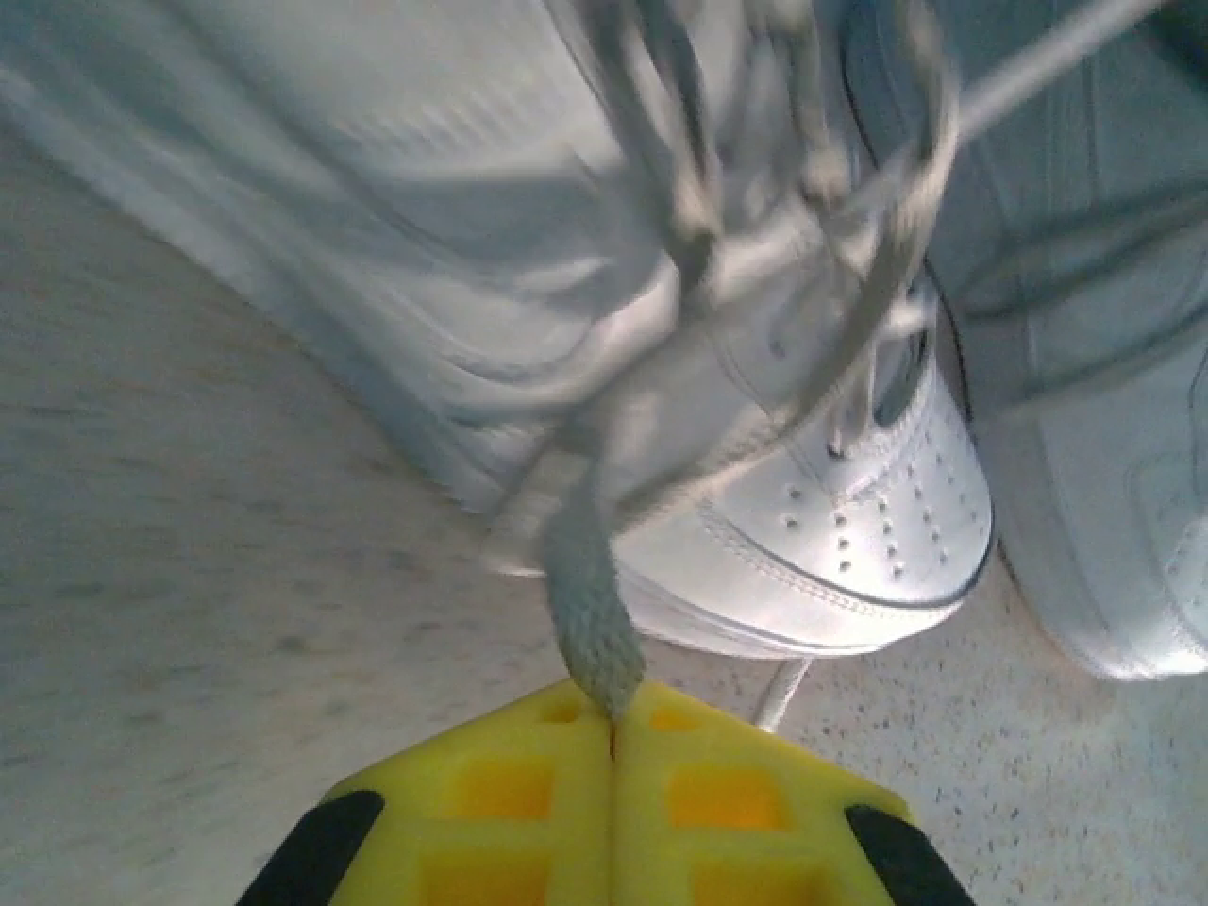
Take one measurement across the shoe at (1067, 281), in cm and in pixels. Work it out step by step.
Real span ≈ 19.9 cm
Edges: (1067, 74), (1067, 652)
Apparent span = 652 - 74 = 578 px
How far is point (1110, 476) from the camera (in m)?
0.238
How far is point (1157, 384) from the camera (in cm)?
22.8
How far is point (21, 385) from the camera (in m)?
0.131
